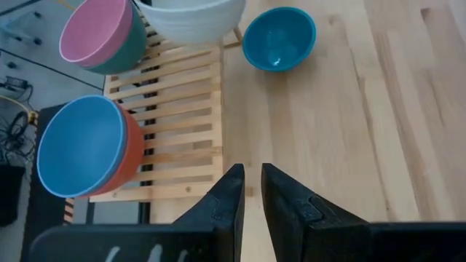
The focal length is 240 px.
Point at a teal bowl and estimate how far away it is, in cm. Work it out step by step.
Pixel: (121, 62)
Opposite edges: (104, 73), (143, 23)
Size in the image = √((143 − 104)² + (73 − 23)²) = 63 px
Real size ≈ 11.2 cm
Distance from the camera = focal length × real size / size in the image = 240 × 11.2 / 63 = 42.7 cm
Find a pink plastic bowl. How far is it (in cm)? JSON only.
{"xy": [96, 30], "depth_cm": 44.4}
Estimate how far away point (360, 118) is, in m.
0.458
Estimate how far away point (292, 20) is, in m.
0.512
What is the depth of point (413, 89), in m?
0.441
